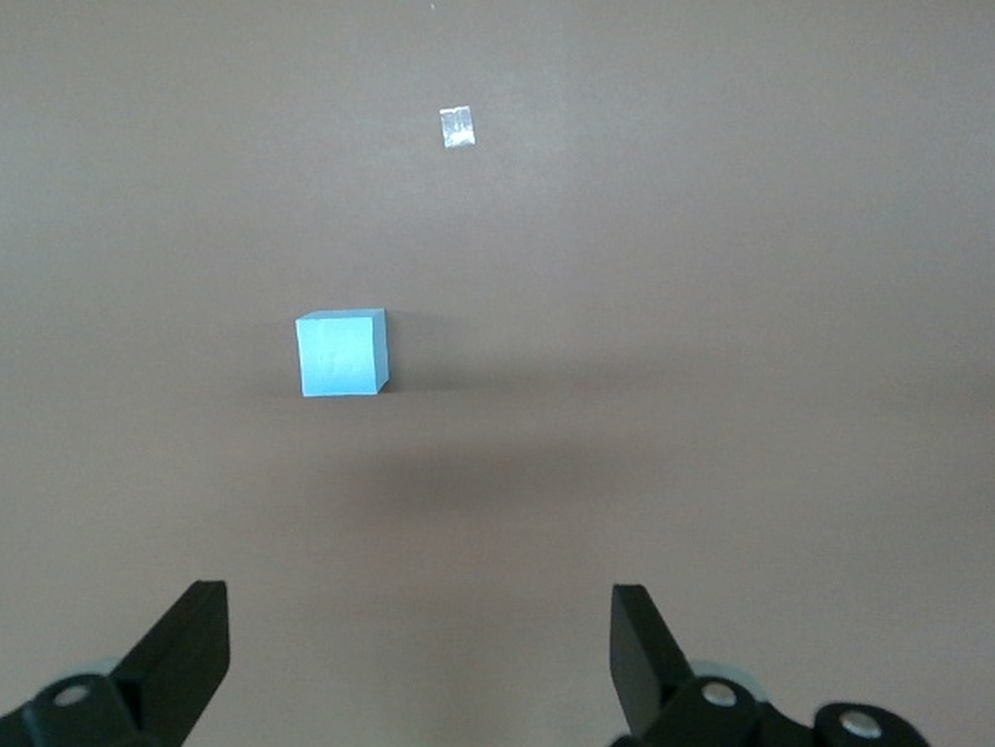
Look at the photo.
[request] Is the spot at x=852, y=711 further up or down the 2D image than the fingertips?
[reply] The spot at x=852, y=711 is further down in the 2D image.
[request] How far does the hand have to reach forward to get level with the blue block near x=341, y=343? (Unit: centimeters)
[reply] That'd be 33 centimeters.
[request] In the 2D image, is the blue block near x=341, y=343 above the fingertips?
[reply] Yes.
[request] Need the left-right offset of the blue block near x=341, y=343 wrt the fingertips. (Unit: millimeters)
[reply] For the blue block near x=341, y=343: 82 millimeters left.
